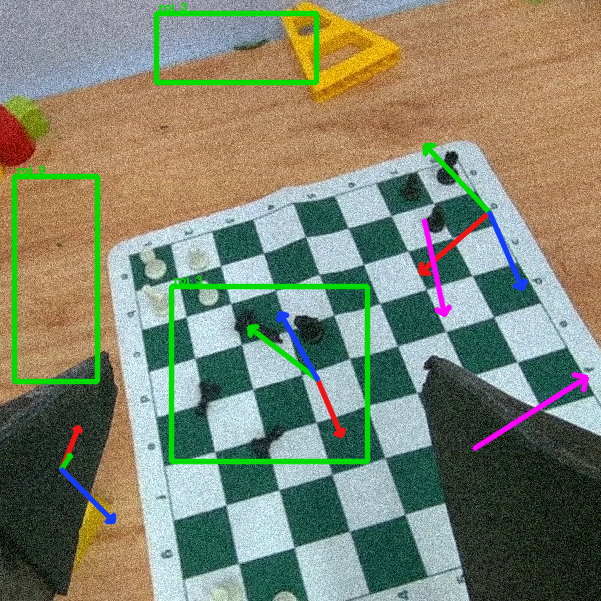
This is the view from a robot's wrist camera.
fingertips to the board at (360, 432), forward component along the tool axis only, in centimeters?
8.5

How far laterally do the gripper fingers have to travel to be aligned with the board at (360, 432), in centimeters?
right by 6.0

